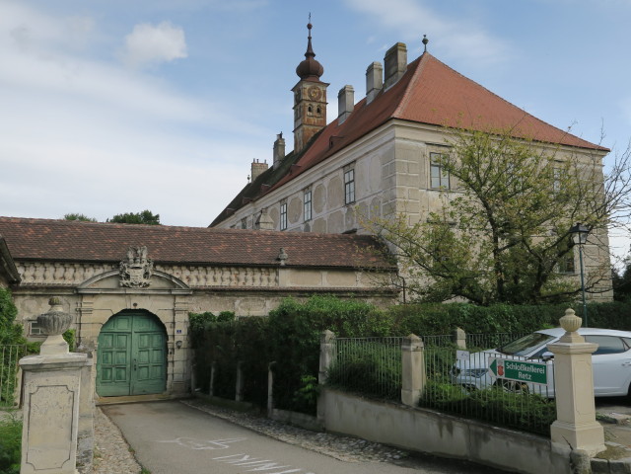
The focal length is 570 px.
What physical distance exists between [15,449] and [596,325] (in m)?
16.4

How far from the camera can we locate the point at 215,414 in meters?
15.7

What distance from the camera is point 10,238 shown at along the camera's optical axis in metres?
18.8

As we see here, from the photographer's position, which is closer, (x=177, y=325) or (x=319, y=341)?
(x=319, y=341)

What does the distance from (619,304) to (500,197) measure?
5464 millimetres

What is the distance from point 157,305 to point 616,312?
15.2 metres

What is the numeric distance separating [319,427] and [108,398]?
9.59 meters

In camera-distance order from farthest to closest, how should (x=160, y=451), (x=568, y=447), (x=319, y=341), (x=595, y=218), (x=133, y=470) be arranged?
1. (x=595, y=218)
2. (x=319, y=341)
3. (x=160, y=451)
4. (x=133, y=470)
5. (x=568, y=447)

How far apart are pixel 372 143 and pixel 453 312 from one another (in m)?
12.9

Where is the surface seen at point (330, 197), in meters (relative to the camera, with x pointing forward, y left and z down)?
(30.11, -0.81, -2.05)

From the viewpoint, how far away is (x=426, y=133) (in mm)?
25312

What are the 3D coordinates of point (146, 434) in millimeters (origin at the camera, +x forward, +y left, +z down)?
(12586, 3729, 4337)

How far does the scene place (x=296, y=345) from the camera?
1330 centimetres

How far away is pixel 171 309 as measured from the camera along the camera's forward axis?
19844 millimetres

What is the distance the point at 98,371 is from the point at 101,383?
404 mm

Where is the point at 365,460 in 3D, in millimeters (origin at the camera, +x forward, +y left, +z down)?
(9484, -827, 3711)

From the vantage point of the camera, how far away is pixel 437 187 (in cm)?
2569

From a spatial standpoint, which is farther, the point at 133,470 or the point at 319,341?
the point at 319,341

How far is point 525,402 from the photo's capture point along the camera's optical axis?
820cm

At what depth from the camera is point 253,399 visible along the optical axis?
50.6 ft

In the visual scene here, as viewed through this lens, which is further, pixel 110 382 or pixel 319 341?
pixel 110 382

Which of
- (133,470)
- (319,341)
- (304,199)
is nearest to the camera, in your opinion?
(133,470)

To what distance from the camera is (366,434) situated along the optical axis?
36.0 feet
